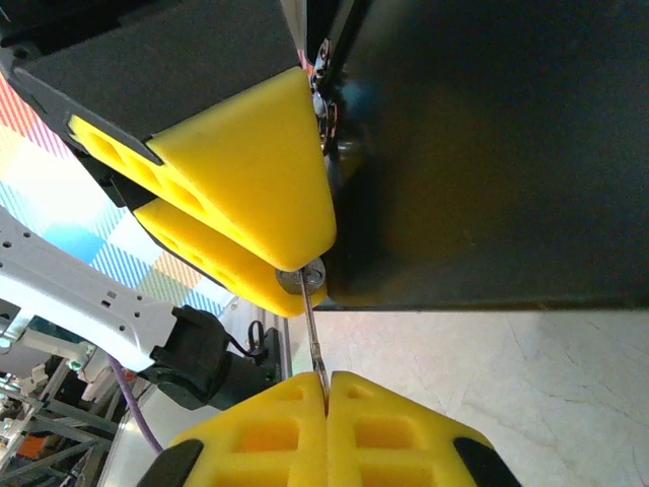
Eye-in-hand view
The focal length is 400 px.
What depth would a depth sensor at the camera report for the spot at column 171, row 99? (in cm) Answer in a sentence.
The spot at column 171, row 99 has a depth from the camera of 7.6 cm.
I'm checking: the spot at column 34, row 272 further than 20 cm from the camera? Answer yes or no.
Yes.
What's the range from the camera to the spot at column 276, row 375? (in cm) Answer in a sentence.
The spot at column 276, row 375 lies at roughly 47.5 cm from the camera.
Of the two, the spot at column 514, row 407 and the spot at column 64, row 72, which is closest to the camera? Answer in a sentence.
Comparing how far the spot at column 514, row 407 and the spot at column 64, row 72 are from the camera, the nearer is the spot at column 64, row 72.
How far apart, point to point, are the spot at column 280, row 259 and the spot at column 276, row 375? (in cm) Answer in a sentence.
The real-world distance between the spot at column 280, row 259 and the spot at column 276, row 375 is approximately 41.9 cm.
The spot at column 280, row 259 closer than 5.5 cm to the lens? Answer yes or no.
No.
